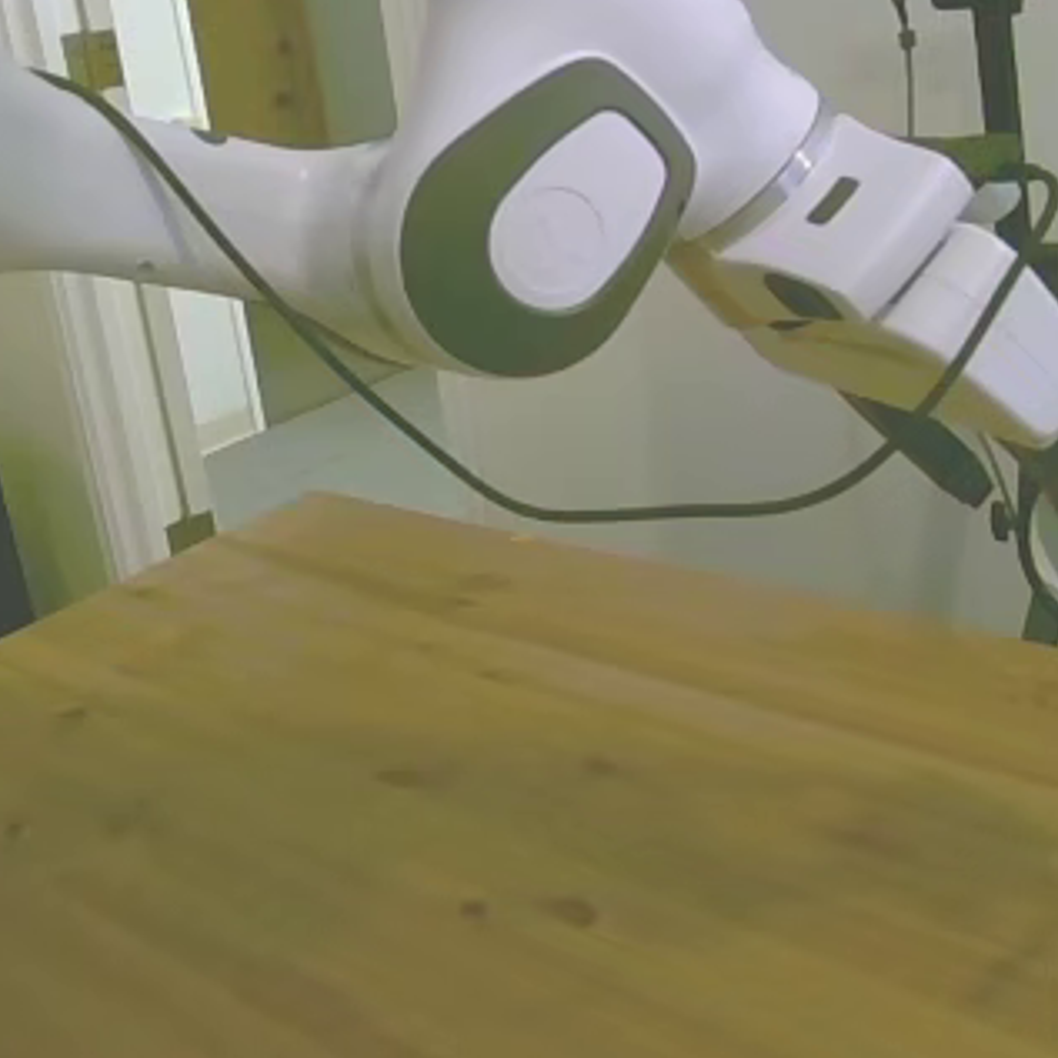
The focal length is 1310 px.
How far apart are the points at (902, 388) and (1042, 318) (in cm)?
8.0
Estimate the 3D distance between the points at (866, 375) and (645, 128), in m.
0.165
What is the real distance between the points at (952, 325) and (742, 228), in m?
0.081
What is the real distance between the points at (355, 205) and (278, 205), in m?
0.052
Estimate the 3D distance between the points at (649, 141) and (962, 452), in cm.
26.6
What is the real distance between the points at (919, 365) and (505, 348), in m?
0.158
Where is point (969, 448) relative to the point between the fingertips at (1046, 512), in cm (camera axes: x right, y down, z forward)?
-2.3, -2.5, 3.2
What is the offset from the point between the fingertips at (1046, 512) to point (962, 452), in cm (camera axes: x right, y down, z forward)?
-2.6, -2.4, 3.1
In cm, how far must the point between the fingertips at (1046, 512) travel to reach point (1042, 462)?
8.8
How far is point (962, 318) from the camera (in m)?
0.438
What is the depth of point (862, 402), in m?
0.597
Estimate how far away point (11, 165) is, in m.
0.421
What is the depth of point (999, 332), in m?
0.439
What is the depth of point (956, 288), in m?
0.439
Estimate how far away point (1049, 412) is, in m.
0.446
